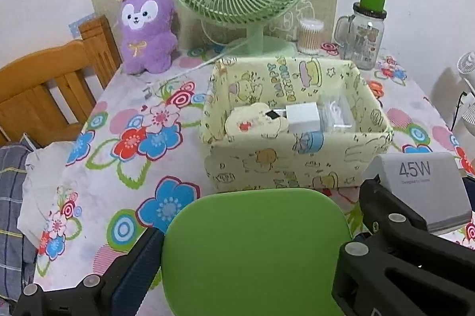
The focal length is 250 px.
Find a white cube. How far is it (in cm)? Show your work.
Location: (302, 118)
Edges: (287, 119), (319, 116)
Size in the image = √((319 − 287)² + (119 − 116)²) = 32 px
True size ≈ 4.4 cm
Depth = focal length × true size / size in the image = 250 × 4.4 / 32 = 34.4 cm
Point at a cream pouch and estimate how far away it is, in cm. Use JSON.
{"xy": [255, 123], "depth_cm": 31.1}
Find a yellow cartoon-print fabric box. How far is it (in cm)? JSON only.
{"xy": [294, 159], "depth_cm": 23.5}
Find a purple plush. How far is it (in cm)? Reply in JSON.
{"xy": [147, 24], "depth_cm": 40.2}
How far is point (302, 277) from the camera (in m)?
0.099
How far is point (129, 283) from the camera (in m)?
0.073
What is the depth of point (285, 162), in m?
0.239
